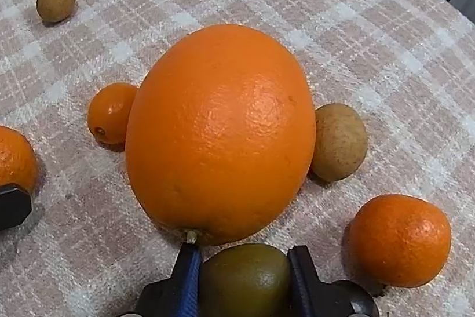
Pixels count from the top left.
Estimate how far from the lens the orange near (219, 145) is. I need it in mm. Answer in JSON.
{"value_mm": 95}

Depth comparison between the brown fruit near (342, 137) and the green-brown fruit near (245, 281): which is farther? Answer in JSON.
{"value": "brown fruit"}

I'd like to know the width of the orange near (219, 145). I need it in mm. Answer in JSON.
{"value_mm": 58}

